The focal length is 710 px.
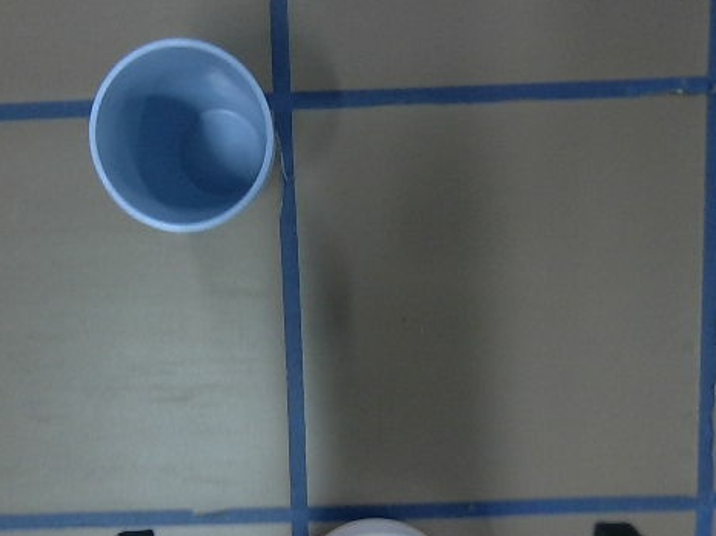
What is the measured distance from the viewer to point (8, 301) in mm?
370

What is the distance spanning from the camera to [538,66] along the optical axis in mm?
368

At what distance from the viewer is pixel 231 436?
0.380 meters

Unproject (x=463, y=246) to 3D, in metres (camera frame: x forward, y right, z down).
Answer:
(0.375, 0.055, -0.011)

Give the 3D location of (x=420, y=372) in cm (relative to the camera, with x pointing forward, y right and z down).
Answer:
(38.0, 3.3, 5.6)

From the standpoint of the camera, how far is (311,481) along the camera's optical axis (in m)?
0.384

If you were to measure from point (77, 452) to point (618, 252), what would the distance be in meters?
0.308

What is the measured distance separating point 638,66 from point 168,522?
1.132 ft

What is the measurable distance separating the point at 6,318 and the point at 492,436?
0.268 meters

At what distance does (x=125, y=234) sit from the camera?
369 mm

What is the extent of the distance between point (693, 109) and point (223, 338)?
26.9 cm

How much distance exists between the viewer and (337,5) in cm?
36.2

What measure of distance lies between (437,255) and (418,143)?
0.193 feet

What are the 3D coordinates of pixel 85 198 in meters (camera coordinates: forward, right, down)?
(0.367, -0.143, -0.036)

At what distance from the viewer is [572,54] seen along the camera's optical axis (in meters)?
0.368

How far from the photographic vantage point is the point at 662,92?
1.218ft

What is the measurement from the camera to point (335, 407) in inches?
14.98

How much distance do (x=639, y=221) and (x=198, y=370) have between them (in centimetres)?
24.4
